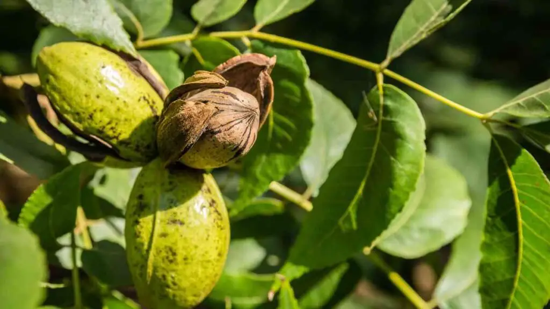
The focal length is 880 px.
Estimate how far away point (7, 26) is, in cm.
41.9
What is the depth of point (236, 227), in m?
0.374
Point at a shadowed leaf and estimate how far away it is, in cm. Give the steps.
Position in the image: (364, 185)
Edges: (298, 276), (413, 101)
Size in pixels = sqrt((413 - 298)^2 + (276 - 101)^2) = 209 px
True size: about 7.3 cm
Distance from the camera = focal length * true size / size in pixels = 880 * 7.3 / 209 = 30.7 cm
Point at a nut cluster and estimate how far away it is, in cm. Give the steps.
Position in the image: (149, 108)
Edges: (26, 96), (266, 116)
Size in pixels = sqrt((266 - 26)^2 + (116 - 96)^2) = 241 px
True size: about 7.6 cm
Distance from the camera = focal length * true size / size in pixels = 880 * 7.6 / 241 = 27.8 cm
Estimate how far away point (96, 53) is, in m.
0.282
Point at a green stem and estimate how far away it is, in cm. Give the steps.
Position in the image: (323, 52)
Edges: (138, 44), (485, 115)
Size in pixels = sqrt((485 - 138)^2 + (115 - 44)^2) = 354 px
True size: about 12.8 cm
Distance from the camera = focal length * true size / size in pixels = 880 * 12.8 / 354 = 31.8 cm
